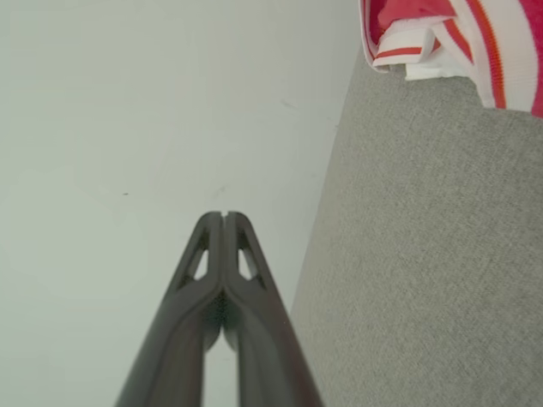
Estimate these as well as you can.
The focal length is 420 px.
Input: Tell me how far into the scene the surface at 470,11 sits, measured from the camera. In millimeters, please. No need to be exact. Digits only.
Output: 132
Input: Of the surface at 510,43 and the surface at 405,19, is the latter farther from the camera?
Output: Yep
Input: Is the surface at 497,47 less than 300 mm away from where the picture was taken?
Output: Yep
